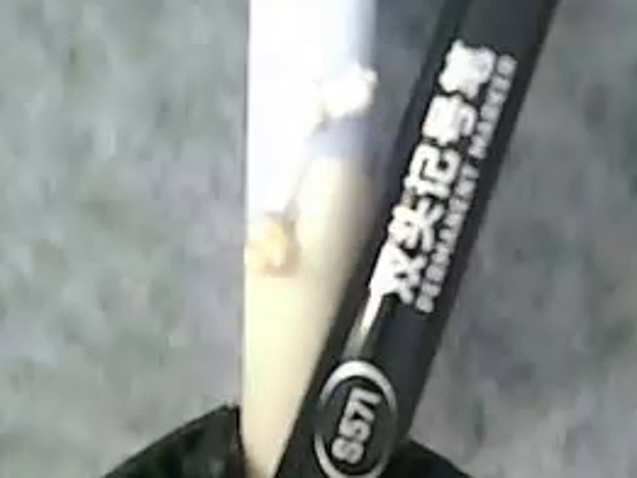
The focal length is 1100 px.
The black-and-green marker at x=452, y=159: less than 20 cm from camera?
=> Yes
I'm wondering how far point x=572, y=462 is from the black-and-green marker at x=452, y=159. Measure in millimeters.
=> 50
